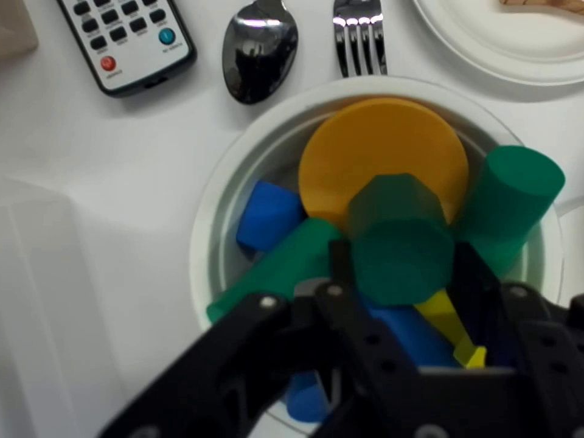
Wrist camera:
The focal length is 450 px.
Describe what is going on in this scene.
A black gripper is reaching over a round white container filled with colored blocks and holding a green one. Around it on a white surface are some utensils, a remote and a white plate, with a clear plastic container at the left.
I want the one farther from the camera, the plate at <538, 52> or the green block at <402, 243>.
The plate, it's more distant.
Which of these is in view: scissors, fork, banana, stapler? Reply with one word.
Fork
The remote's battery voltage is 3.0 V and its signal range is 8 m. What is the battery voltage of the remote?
3.0 V
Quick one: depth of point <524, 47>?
Looks like 226 mm.
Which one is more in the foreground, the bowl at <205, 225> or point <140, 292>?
Pretty sure it's the bowl at <205, 225>.
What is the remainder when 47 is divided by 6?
The remainder is 5.
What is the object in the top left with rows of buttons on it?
It is a remote control.
